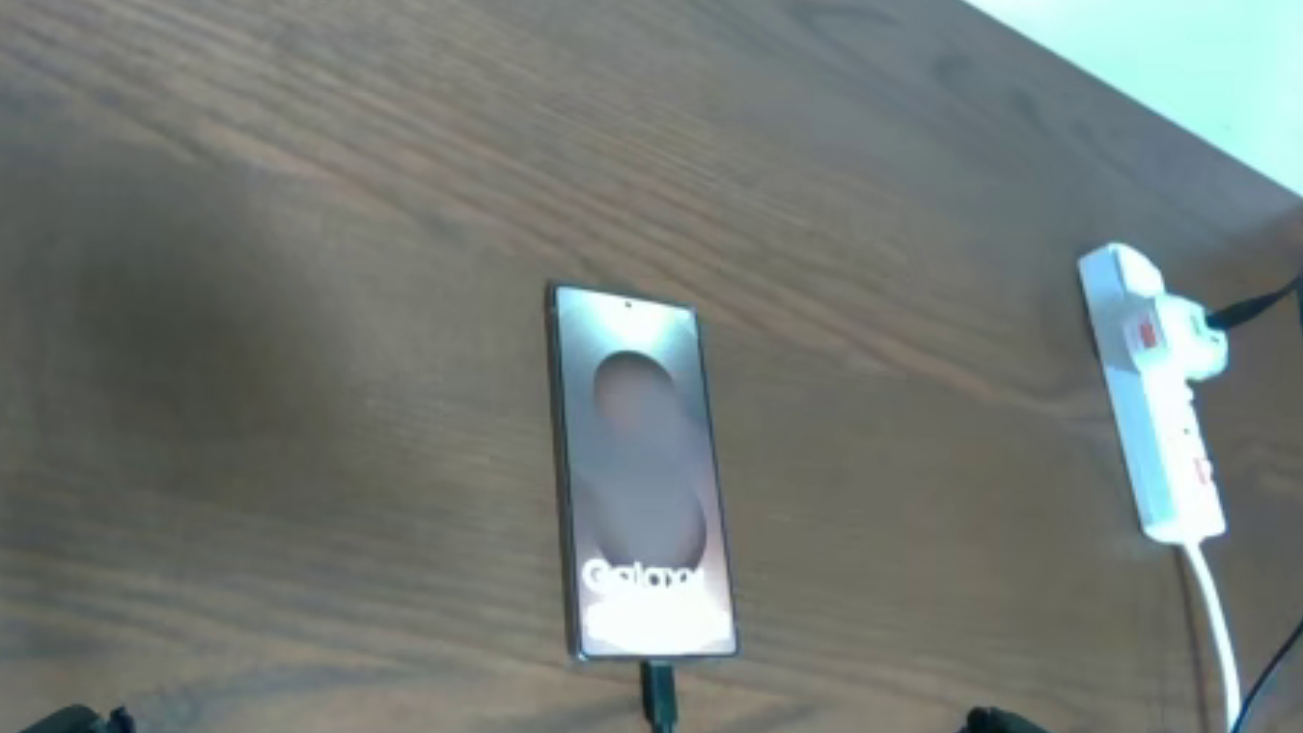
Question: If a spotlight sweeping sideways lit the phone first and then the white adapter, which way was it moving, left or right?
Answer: right

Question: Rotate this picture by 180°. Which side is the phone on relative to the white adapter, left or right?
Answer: right

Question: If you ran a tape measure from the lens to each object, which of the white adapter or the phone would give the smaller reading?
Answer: the phone

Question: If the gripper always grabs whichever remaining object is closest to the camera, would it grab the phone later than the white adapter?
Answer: no

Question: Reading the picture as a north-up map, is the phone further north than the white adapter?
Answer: no

